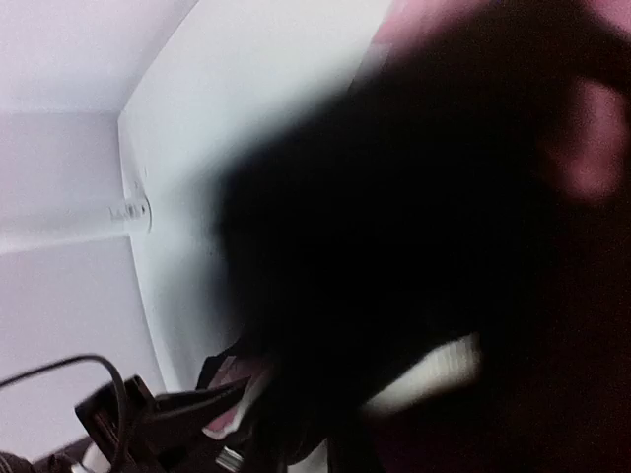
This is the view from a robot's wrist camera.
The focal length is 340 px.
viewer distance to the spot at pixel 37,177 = 53.6 centimeters
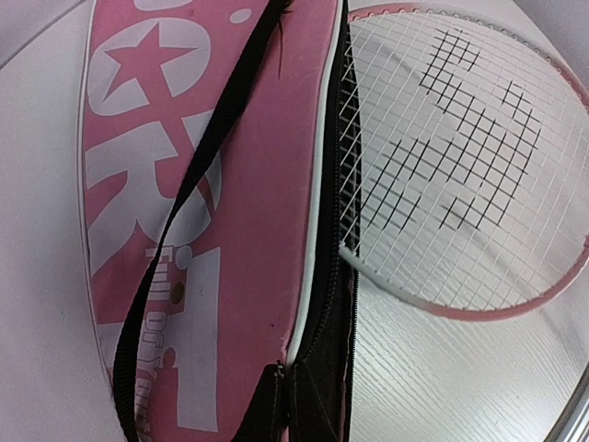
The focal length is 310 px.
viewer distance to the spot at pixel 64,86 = 21.0 centimeters
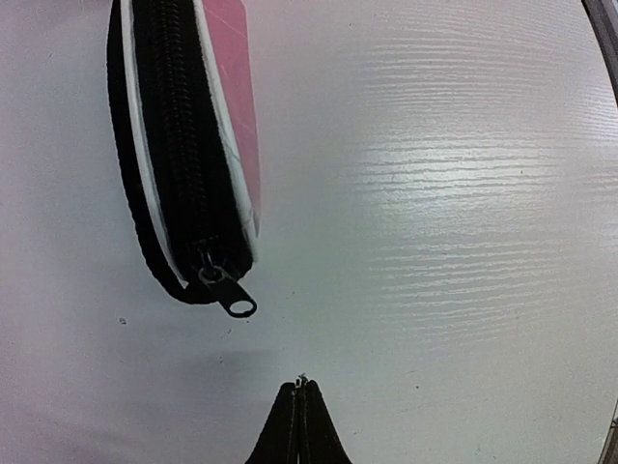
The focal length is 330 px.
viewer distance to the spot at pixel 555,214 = 14.9 centimeters
